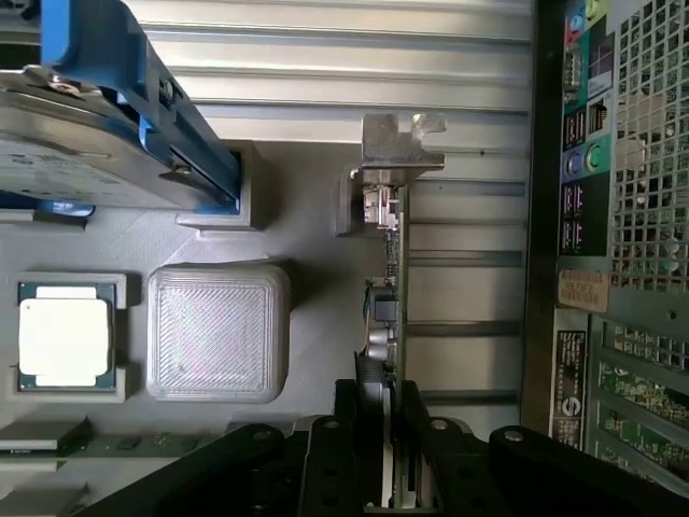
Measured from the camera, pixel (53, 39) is 6.4 cm away.
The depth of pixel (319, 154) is 22.9 cm.
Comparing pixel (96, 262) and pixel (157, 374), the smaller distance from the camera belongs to pixel (157, 374).
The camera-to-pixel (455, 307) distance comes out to 23.6 cm.
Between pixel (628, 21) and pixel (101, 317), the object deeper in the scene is pixel (101, 317).
